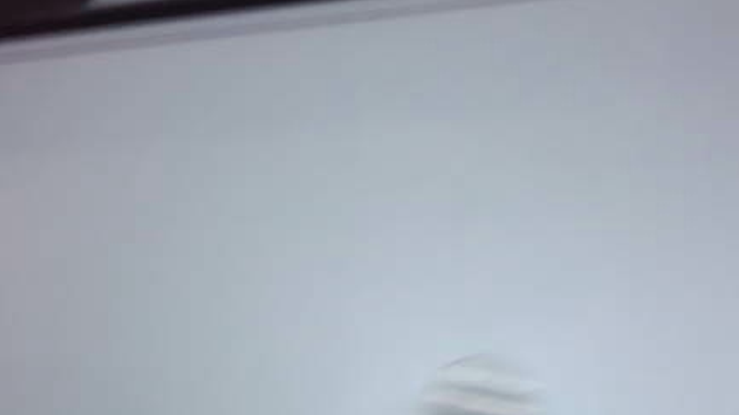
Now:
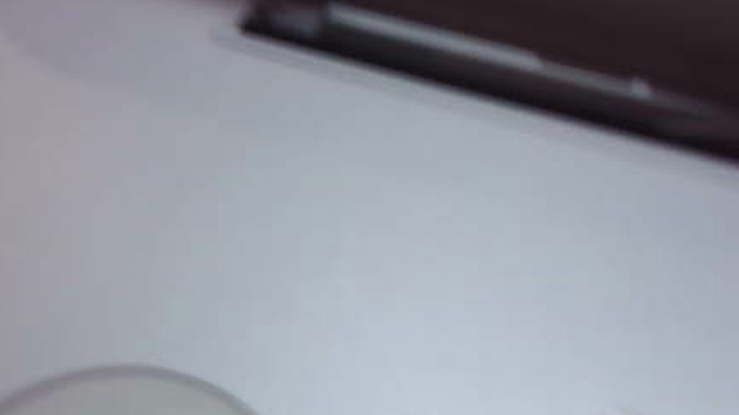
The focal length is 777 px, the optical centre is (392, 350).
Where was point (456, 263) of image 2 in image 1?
[215, 226]
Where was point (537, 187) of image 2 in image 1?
[309, 85]
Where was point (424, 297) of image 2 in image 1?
[176, 290]
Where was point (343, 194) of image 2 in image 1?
[59, 187]
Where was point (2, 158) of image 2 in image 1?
out of view
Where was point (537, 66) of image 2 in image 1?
out of view
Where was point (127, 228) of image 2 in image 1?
out of view
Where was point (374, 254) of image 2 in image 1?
[105, 254]
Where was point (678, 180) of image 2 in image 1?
[497, 5]
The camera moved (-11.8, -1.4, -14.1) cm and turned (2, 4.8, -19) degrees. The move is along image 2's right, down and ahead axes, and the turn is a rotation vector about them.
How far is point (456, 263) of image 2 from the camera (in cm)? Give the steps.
Match in image 1: (215, 226)
Lens distortion: small
Without the rotation = (215, 226) rotated by (-2, -4.8, 19) degrees = (194, 189)
Parallax in x = 194 - 456 = -262 px
Pixels from centre = 194 - 392 = -198 px
Depth = (focal length * move right - pixels from centre * move ahead) / parallax = (777 * (-11.8) - (-198) * (-14.1)) / (-262) = (-9168.6 - 2791.8) / (-262) = -11960.4 / (-262) = 45.7 cm
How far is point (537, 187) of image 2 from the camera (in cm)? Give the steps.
Match in image 1: (309, 85)
Lens distortion: small
Without the rotation = (309, 85) rotated by (-2, -4.8, 19) degrees = (332, 89)
Parallax in x = 332 - 537 = -205 px
Pixels from centre = 332 - 392 = -60 px
Depth = (focal length * move right - pixels from centre * move ahead) / parallax = (777 * (-11.8) - (-60) * (-14.1)) / (-205) = (-9168.6 - 846) / (-205) = -10014.6 / (-205) = 48.9 cm
